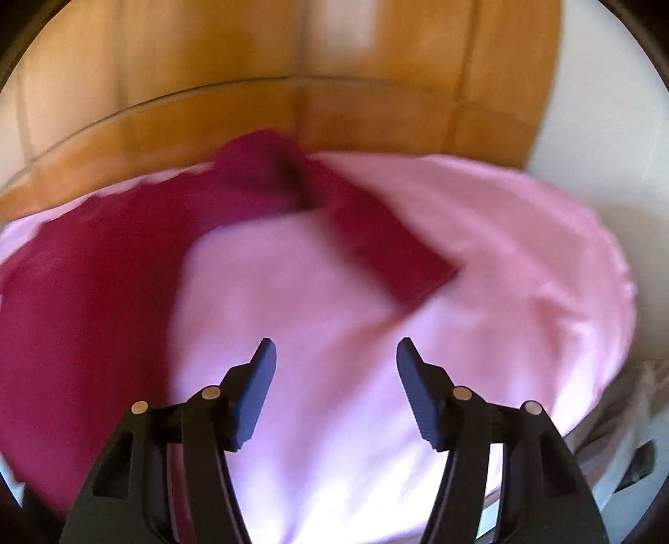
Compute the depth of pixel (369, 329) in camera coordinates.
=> Close to 7.5 inches.
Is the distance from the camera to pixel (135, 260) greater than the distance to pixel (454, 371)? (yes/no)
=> yes
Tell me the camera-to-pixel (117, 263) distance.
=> Maybe 8.2 inches.
